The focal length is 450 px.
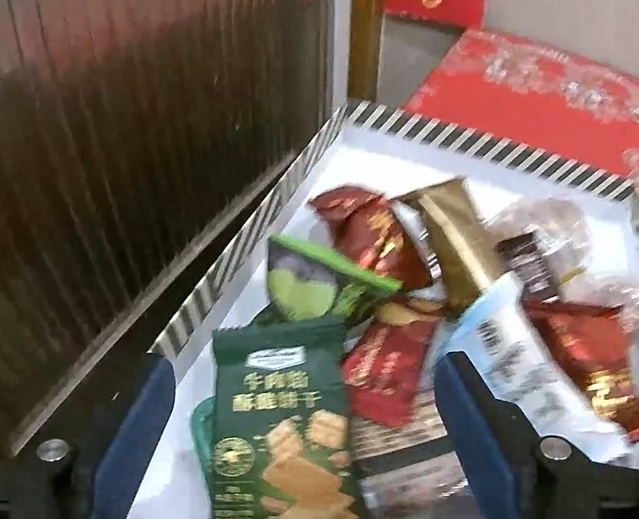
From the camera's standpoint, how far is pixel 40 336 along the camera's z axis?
34.8cm

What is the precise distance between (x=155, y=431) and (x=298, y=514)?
2.43 inches

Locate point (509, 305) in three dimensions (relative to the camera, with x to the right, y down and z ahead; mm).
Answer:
(74, 18, 162)

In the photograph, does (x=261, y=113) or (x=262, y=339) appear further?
(x=261, y=113)

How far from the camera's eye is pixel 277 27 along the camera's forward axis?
1.739 ft

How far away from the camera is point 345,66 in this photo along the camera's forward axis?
70.6cm

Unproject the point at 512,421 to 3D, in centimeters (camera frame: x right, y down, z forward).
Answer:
(4.1, 3.4, 8.3)

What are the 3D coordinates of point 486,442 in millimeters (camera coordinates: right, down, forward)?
(34, 37, 81)

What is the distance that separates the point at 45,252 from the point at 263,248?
224 mm

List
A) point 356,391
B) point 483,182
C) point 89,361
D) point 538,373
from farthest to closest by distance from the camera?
point 89,361, point 483,182, point 356,391, point 538,373

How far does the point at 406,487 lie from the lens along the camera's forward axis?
5.37 inches

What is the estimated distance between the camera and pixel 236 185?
58.6 cm

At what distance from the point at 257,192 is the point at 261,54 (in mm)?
201

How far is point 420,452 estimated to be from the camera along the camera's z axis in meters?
0.146

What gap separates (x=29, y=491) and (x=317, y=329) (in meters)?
0.126

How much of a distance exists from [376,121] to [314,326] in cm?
18.2

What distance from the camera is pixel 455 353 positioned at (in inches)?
4.30

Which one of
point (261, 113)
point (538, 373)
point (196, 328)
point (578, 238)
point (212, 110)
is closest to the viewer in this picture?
point (538, 373)

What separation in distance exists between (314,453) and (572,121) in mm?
423

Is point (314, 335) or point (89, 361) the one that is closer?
point (314, 335)

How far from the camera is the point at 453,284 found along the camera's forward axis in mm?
206

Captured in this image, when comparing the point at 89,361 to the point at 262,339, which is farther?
the point at 89,361

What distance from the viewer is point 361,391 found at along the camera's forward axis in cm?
16.4
